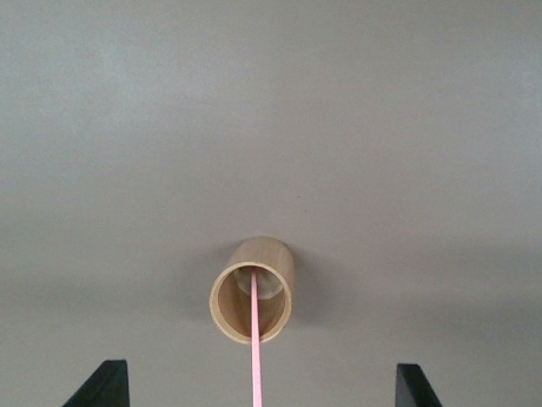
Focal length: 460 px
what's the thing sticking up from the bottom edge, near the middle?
a thin pink stick

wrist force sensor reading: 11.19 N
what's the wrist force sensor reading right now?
the wrist force sensor reads 11.19 N.

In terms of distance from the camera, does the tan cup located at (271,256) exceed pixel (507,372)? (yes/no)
no

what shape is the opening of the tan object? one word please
round

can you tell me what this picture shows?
a tan, wood-look cup sits on a plain grey surface with a thin pink stick reaching its opening, and two dark gripper fingers show at the bottom edge.

